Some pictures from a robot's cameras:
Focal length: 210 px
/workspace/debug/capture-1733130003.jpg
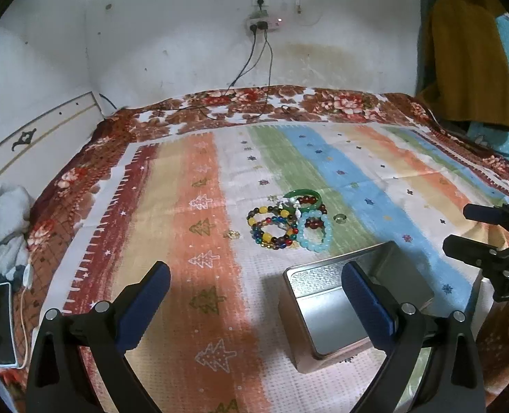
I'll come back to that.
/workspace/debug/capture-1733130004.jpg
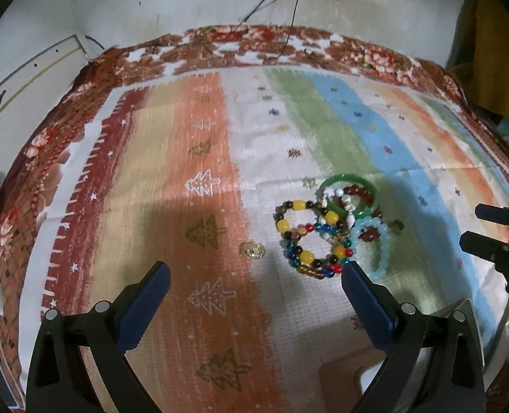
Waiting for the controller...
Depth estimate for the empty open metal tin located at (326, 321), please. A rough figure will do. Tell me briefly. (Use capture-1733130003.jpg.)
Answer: Roughly 0.21 m.
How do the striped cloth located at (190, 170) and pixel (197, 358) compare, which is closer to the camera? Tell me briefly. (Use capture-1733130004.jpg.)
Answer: Pixel (197, 358).
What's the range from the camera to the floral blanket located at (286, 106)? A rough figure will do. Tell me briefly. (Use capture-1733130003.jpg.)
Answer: Roughly 0.91 m.
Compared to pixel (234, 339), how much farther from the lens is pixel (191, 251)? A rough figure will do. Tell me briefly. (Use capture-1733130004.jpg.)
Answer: Pixel (191, 251) is farther by 0.05 m.
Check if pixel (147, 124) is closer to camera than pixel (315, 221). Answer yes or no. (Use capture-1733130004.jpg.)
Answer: no
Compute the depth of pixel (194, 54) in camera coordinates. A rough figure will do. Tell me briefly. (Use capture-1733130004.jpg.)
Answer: The camera is 0.55 m from pixel (194, 54).
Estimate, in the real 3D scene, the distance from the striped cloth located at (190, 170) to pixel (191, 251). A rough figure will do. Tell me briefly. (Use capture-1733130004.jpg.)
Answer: Roughly 0.11 m.
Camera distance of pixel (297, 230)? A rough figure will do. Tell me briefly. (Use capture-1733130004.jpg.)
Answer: Maybe 0.22 m.
